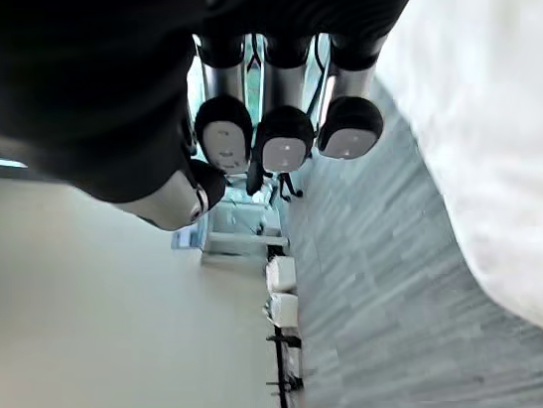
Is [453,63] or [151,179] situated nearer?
[151,179]

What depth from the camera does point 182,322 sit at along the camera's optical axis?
2012 millimetres

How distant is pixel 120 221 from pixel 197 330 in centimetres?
100.8

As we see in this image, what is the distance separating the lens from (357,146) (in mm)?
111

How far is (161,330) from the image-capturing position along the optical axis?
1955 mm

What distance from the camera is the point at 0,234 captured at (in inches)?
79.11

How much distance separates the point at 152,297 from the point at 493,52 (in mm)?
2176

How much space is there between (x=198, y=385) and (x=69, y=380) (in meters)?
0.749

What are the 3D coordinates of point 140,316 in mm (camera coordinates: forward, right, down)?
(1967, -881, 754)

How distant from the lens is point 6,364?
5.431 feet

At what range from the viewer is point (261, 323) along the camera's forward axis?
6.984 ft

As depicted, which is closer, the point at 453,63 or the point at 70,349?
the point at 453,63

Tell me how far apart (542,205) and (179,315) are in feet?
6.853

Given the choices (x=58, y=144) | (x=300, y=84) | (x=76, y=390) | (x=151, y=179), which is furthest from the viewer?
(x=76, y=390)

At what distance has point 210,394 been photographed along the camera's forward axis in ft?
6.041

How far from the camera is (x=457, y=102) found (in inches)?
15.61

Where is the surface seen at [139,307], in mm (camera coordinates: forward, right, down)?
(1992, -899, 703)

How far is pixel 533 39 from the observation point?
0.293 m

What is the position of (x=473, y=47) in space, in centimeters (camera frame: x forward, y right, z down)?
(36.0, 23.5, -18.4)

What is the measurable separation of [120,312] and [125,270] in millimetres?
287

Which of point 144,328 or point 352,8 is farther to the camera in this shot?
point 144,328

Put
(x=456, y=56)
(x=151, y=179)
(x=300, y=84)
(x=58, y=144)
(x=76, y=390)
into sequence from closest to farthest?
1. (x=58, y=144)
2. (x=151, y=179)
3. (x=300, y=84)
4. (x=456, y=56)
5. (x=76, y=390)

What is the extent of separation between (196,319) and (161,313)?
0.783ft
